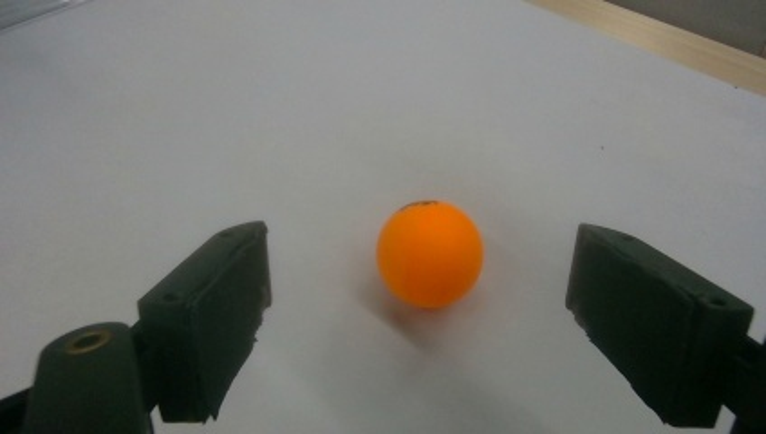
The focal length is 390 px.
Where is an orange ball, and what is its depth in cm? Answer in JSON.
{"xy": [429, 239], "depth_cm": 13.9}
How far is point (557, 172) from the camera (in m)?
0.208
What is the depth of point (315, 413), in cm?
13.8
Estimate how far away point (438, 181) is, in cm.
20.1
